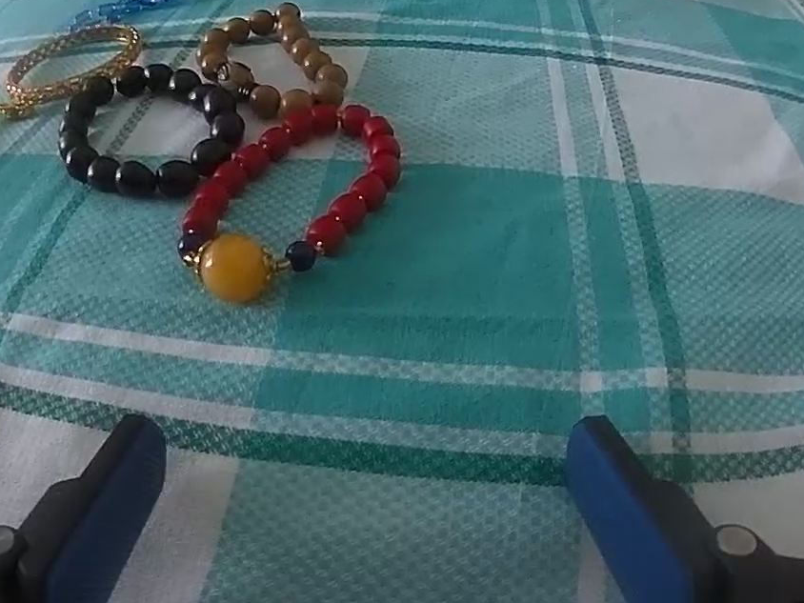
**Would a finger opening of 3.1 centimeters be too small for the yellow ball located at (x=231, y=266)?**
No.

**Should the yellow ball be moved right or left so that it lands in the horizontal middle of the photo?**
Right.

